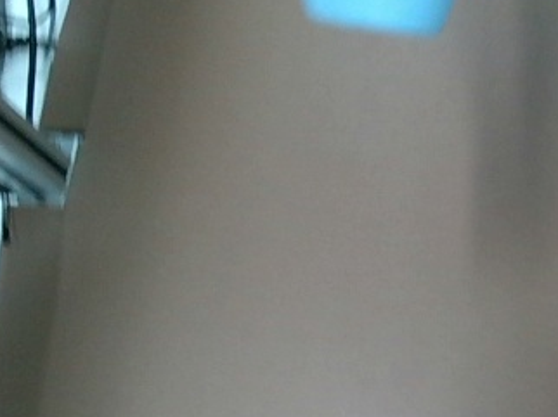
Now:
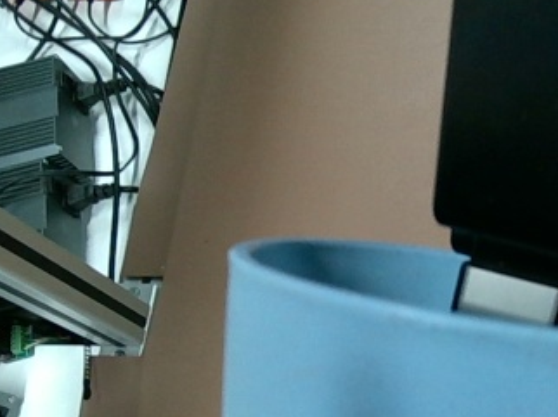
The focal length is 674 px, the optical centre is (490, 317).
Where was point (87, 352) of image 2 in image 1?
[5, 200]
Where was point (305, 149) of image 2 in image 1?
[233, 18]
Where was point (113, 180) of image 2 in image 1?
[28, 32]
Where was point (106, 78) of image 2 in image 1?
out of view
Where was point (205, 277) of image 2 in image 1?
[129, 135]
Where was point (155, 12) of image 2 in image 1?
out of view
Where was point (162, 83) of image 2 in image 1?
out of view
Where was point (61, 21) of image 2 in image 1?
out of view
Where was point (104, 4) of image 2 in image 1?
out of view
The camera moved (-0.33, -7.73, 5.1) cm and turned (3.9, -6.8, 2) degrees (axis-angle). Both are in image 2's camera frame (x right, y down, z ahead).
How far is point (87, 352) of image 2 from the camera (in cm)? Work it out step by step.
Match in image 1: (5, 200)
Lens distortion: too large to triangulate
Depth ≈ 58.6 cm
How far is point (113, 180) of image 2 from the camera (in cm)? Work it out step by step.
Match in image 1: (28, 32)
Lens distortion: too large to triangulate
Depth ≈ 64.2 cm
